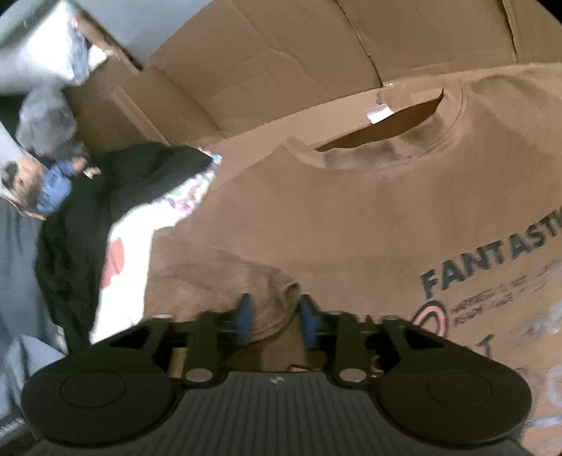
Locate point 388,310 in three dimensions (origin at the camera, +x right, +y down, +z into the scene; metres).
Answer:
(0.061, 0.040, 0.132)

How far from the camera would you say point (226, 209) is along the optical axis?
25.6cm

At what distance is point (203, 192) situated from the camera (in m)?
0.377

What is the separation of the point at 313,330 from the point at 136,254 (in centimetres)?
26.6

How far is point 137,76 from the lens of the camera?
35.0 cm

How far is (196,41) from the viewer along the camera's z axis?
0.961 ft

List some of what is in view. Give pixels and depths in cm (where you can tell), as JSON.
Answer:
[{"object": "brown T-shirt", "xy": [351, 224], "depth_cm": 17.4}, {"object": "black garment", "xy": [105, 196], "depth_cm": 32.5}, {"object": "blue outfit", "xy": [48, 182]}]

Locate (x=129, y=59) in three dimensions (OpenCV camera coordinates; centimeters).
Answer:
(-28.4, -34.3, 35.3)

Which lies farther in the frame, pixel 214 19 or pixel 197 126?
pixel 197 126

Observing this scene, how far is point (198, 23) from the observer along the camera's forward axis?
265 mm

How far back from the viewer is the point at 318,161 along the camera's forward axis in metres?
0.228

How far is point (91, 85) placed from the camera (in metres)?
0.345

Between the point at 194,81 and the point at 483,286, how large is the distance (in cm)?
45.7

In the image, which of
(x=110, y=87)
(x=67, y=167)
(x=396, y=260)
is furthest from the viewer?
(x=67, y=167)

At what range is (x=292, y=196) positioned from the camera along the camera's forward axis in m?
0.218

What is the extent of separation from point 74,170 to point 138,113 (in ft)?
0.806

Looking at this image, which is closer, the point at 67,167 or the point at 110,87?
the point at 110,87

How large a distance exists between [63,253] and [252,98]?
366 mm
